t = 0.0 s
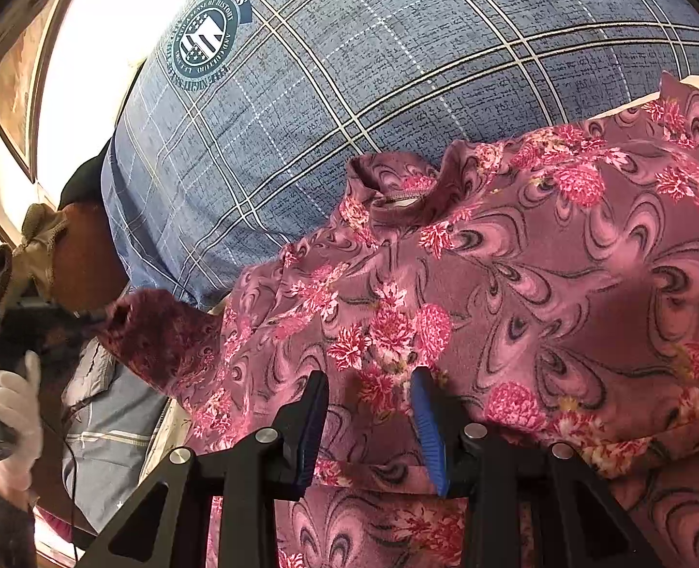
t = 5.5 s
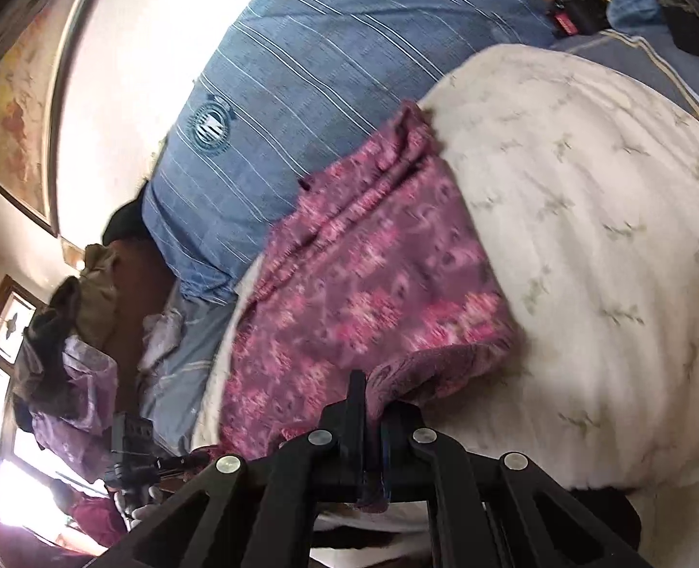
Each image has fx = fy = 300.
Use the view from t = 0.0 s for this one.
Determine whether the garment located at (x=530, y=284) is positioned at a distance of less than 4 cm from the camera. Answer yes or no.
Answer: No
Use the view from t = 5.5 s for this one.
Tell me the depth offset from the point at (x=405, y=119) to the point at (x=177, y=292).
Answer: 56.7 cm
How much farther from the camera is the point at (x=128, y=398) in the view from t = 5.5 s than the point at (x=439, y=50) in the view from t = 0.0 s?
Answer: 47.1 cm
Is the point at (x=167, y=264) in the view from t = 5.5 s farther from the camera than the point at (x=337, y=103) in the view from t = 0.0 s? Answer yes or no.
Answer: Yes
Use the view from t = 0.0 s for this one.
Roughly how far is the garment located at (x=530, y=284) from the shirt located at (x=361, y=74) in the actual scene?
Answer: 20.6 cm
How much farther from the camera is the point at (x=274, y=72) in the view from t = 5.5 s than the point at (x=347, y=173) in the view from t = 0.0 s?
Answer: 19.7 cm
